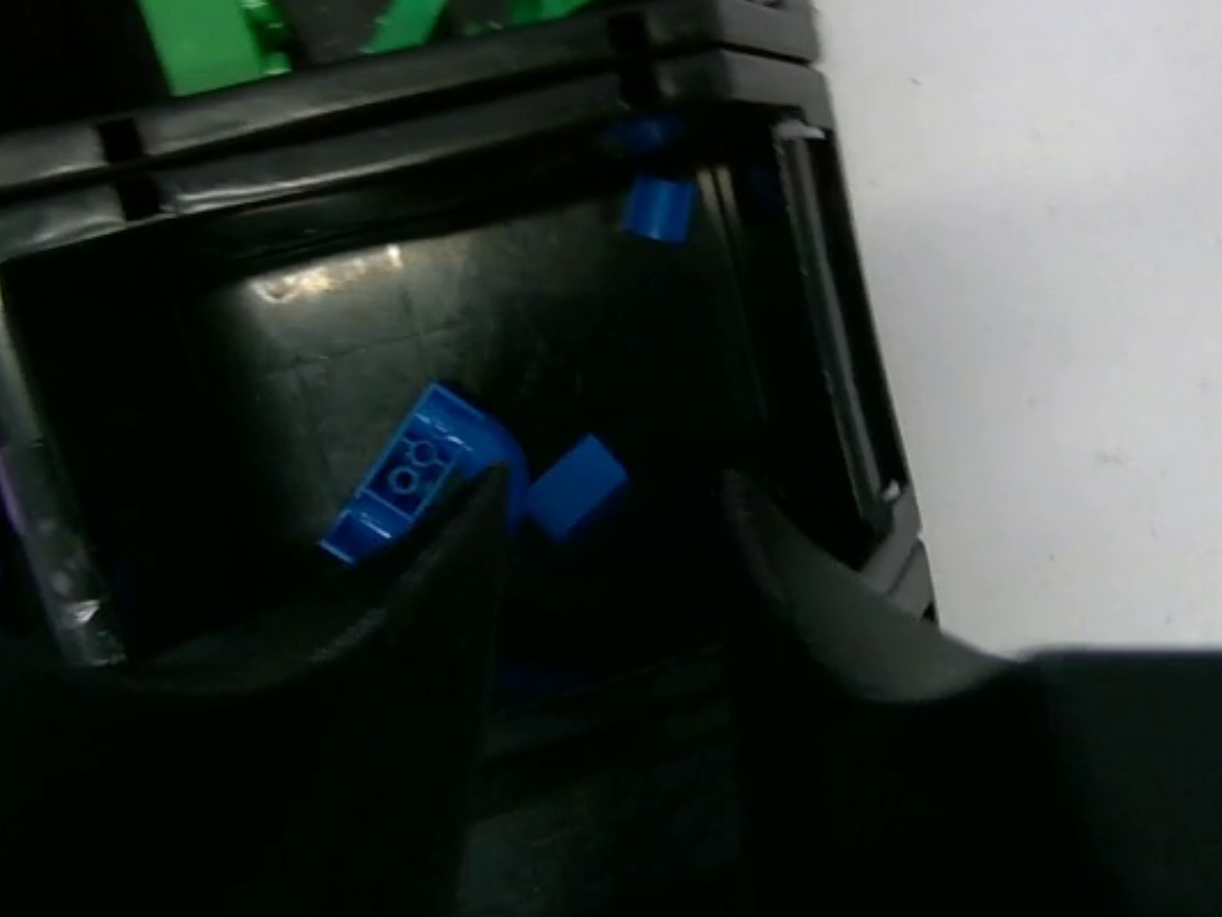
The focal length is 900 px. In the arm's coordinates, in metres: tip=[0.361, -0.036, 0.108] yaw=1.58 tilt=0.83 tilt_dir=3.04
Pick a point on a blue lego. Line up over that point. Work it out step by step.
Blue lego: pixel (575, 488)
Where the gripper would land: (585, 418)
Offset right in the image ≈ -0.002 m
Offset up in the image ≈ -0.017 m
Image right, in the arm's axes = (cos(yaw), sin(yaw)) = (cos(1.58), sin(1.58)) = (-0.009, 1.000)
Image up, in the arm's axes = (-sin(yaw), cos(yaw)) = (-1.000, -0.009)
Move = offset right × image right + offset up × image up = -0.002 × (-0.009, 1.000) + (-0.017) × (-1.000, -0.009) = (0.017, -0.002) m
Target = tip + move = (0.361, -0.036) + (0.017, -0.002) = (0.378, -0.038) m
Length of the move = √(0.017² + (-0.002)²) = 0.017 m
Lined up to begin with (within 0.02 m)? 0.017 < 0.02, so yes
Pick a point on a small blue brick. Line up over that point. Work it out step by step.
Small blue brick: pixel (662, 205)
Where the gripper would land: (585, 418)
Offset right in the image ≈ 0.020 m
Offset up in the image ≈ 0.057 m
Image right, in the arm's axes = (cos(yaw), sin(yaw)) = (cos(1.58), sin(1.58)) = (-0.009, 1.000)
Image up, in the arm's axes = (-sin(yaw), cos(yaw)) = (-1.000, -0.009)
Move = offset right × image right + offset up × image up = 0.020 × (-0.009, 1.000) + 0.057 × (-1.000, -0.009) = (-0.057, 0.019) m
Target = tip + move = (0.361, -0.036) + (-0.057, 0.019) = (0.304, -0.017) m
Length of the move = √((-0.057)² + 0.019²) = 0.060 m
Lined up to begin with (within 0.02 m)? 0.060 ≥ 0.02, so no
